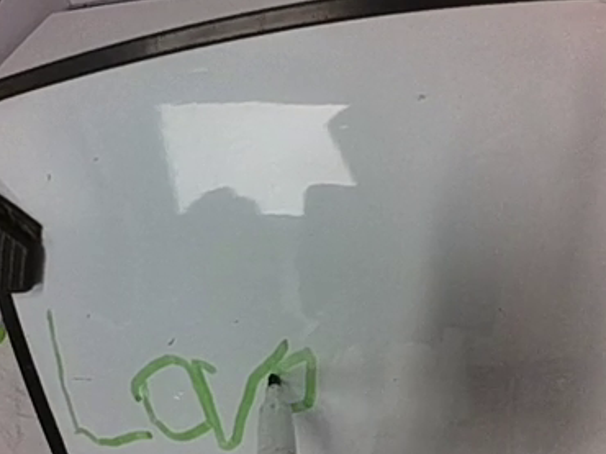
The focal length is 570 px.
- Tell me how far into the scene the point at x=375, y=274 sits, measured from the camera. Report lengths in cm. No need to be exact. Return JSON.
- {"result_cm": 13}
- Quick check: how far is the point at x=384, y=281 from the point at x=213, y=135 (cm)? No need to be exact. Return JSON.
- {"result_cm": 5}
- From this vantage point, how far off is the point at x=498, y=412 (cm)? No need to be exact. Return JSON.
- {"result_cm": 13}
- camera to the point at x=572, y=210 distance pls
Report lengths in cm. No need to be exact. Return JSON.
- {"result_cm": 12}
